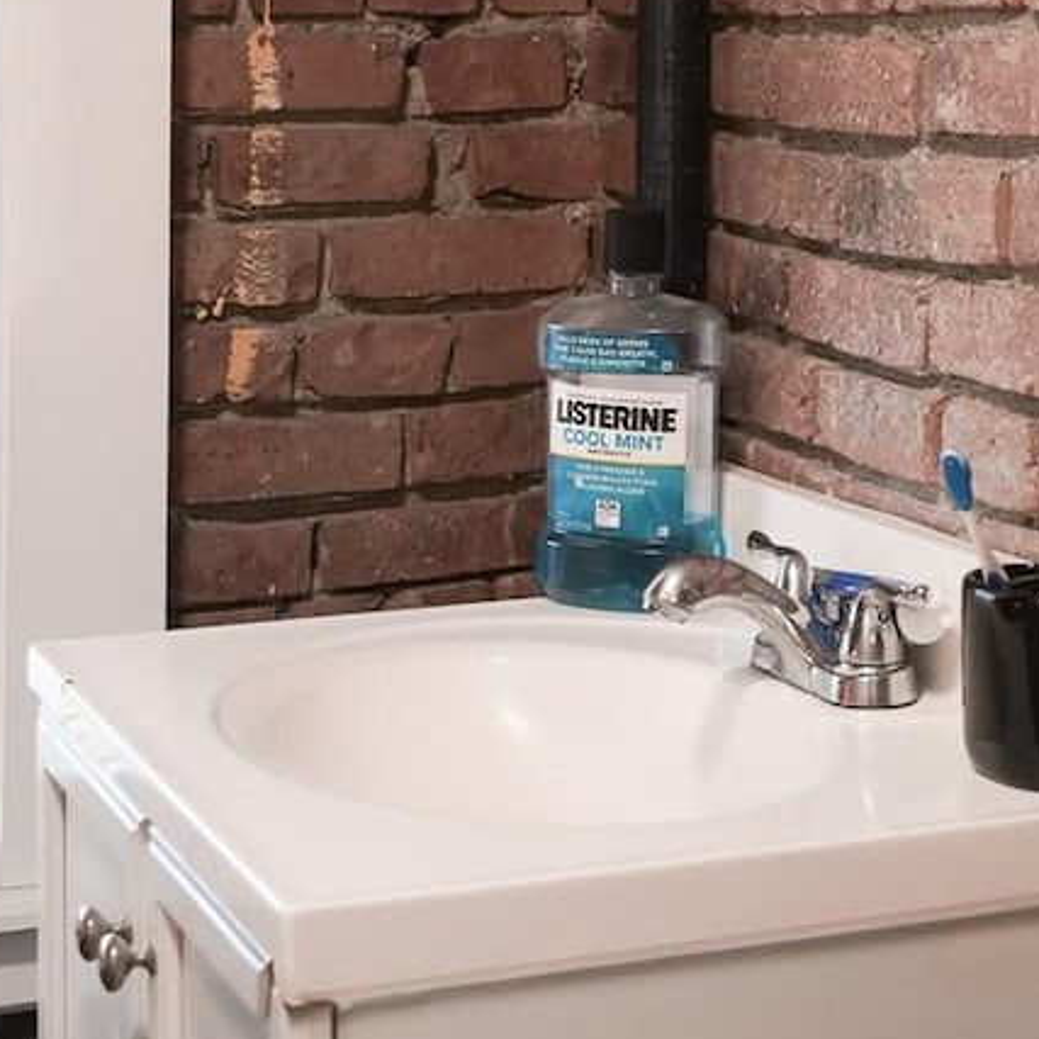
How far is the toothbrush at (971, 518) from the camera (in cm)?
132.0
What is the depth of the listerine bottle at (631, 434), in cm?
170.0
